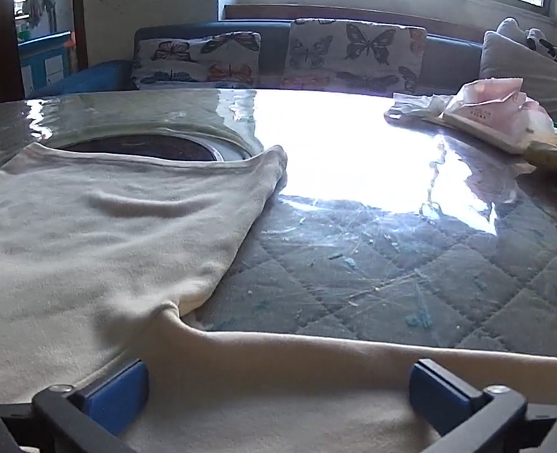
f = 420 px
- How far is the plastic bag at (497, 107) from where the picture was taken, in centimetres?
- approximately 41.6 centimetres
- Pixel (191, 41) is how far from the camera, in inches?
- approximately 70.5 inches
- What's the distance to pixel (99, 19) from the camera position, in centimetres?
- approximately 196.6 centimetres
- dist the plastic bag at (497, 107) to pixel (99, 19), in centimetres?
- approximately 223.7 centimetres
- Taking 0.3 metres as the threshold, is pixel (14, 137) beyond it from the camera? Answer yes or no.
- yes
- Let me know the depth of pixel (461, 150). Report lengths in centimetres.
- approximately 40.9 centimetres
